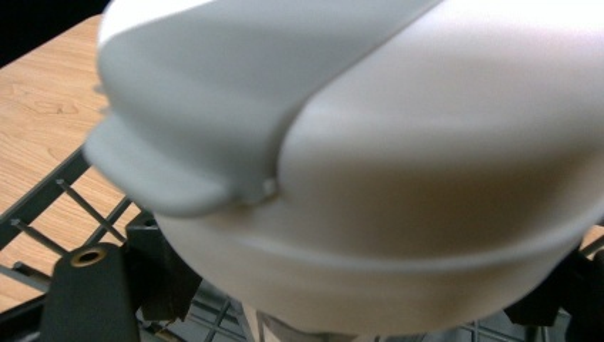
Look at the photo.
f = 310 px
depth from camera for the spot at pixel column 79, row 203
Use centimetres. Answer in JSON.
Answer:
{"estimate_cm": 13.5}
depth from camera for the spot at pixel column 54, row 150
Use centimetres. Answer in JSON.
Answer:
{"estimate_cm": 28.2}
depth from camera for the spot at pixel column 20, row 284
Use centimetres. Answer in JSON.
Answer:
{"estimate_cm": 20.3}
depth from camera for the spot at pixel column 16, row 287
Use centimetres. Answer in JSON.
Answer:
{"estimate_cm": 20.2}
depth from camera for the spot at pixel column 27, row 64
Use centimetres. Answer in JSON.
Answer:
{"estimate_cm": 38.0}
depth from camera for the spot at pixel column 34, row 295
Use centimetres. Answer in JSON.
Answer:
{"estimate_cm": 19.8}
